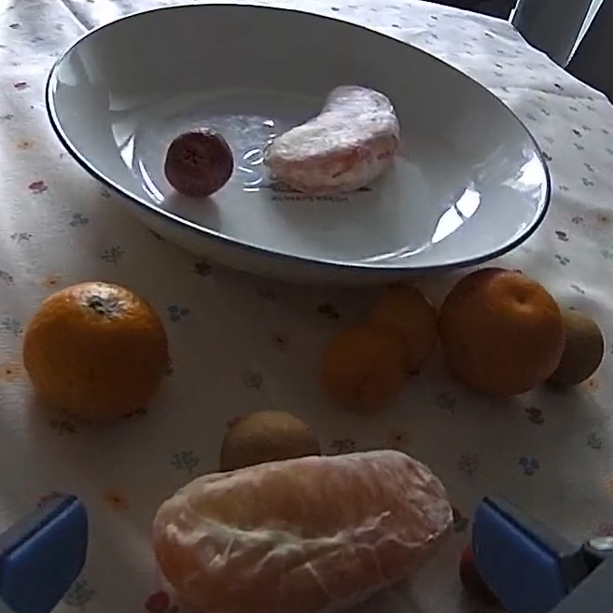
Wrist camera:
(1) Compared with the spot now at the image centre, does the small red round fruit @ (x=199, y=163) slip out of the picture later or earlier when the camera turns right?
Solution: earlier
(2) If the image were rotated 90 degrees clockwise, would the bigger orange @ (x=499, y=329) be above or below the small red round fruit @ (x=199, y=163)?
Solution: below
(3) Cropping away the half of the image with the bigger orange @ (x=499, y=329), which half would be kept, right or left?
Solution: left
